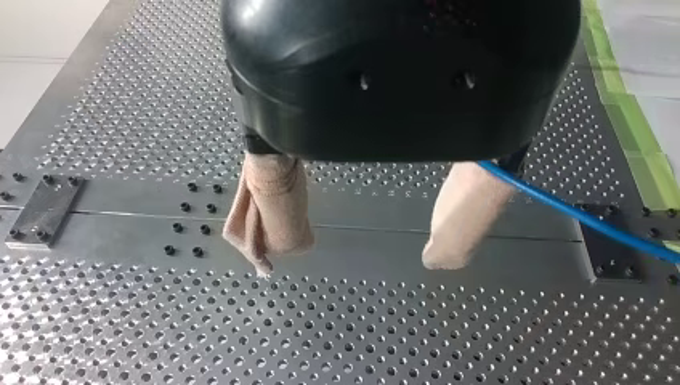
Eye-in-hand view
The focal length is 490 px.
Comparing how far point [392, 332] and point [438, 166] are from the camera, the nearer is point [392, 332].
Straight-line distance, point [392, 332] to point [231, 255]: 190 millimetres.
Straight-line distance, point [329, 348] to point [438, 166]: 276 millimetres.
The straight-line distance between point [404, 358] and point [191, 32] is 621 millimetres.
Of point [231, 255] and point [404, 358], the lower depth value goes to point [404, 358].
